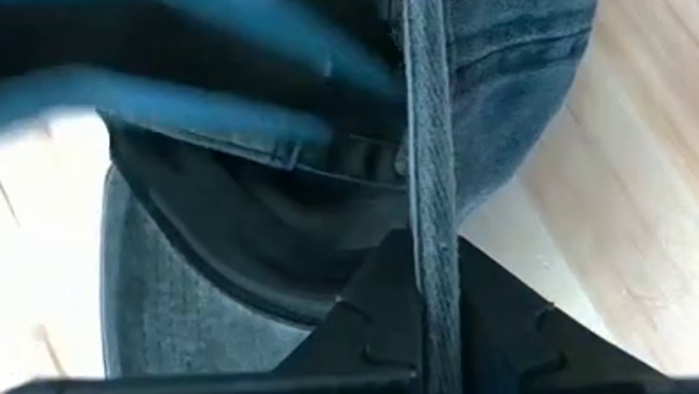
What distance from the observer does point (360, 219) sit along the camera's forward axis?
187mm

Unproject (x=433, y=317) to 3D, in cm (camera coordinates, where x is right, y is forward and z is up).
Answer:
(1.2, 7.9, -1.6)

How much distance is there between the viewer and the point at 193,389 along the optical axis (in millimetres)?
37

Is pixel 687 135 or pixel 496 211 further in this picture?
pixel 496 211

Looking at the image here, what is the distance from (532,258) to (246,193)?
0.100 meters

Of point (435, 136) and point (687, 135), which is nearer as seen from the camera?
point (435, 136)

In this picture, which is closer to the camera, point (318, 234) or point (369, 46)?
point (369, 46)

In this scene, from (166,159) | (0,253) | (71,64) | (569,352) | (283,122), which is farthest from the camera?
(0,253)

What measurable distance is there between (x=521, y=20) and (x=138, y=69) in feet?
0.248

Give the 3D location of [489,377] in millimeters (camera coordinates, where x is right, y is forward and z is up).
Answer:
(17, 71, -22)

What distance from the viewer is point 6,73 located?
106 mm

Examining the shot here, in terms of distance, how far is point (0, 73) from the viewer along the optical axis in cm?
10.6

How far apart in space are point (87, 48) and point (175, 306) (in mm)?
103

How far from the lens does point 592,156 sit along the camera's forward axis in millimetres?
182

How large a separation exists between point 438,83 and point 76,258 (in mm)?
244

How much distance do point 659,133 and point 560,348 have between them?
0.137 meters

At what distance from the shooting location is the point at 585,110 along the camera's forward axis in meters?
0.182

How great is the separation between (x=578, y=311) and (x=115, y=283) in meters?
0.155

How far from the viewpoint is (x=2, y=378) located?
1.004ft

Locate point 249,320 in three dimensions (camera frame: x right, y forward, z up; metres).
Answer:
(-0.031, 0.182, -0.038)

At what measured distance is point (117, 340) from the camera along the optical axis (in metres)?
0.197

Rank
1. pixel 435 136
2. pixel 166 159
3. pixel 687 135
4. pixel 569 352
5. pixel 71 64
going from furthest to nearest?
pixel 166 159
pixel 687 135
pixel 71 64
pixel 435 136
pixel 569 352

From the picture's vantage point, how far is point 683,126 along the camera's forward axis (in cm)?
17.1
